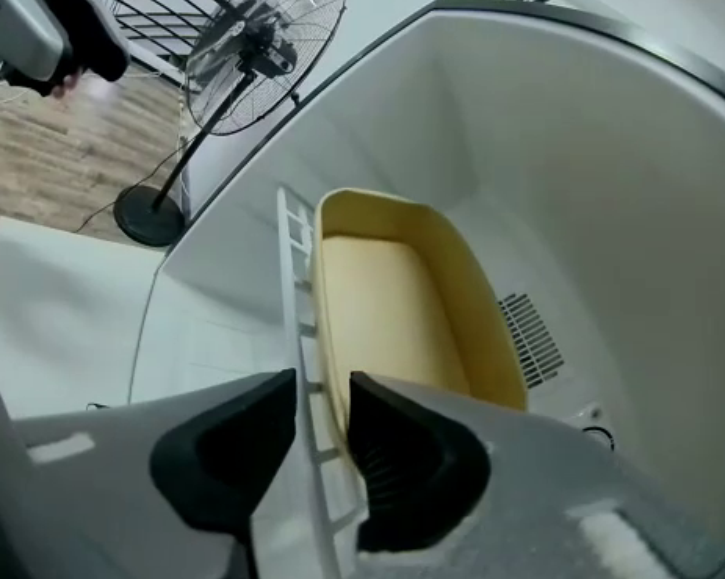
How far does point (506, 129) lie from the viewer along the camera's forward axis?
0.464ft

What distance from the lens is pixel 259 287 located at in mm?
316

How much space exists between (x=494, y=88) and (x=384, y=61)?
8.3 centimetres

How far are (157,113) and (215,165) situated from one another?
3.715ft

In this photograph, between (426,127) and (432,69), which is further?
(426,127)

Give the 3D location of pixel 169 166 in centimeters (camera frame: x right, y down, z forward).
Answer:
(-129.4, -82.0, 113.9)

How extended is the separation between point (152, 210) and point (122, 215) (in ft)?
0.562

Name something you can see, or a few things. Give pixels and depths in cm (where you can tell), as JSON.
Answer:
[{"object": "shallow tan container", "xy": [398, 305], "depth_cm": 16.5}, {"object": "white wire shelf", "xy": [296, 290]}]

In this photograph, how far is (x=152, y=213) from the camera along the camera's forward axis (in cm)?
89.9

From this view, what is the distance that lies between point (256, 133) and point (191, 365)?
108.0 cm

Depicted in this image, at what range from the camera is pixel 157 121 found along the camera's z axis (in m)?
1.135

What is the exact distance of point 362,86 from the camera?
0.480 feet

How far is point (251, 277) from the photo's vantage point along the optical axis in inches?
11.61

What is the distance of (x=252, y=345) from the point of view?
0.341 meters

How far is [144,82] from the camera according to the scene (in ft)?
3.573

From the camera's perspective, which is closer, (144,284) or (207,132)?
(144,284)

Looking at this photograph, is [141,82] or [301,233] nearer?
[301,233]

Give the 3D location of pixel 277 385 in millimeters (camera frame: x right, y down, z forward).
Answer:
(-34, 41, 91)
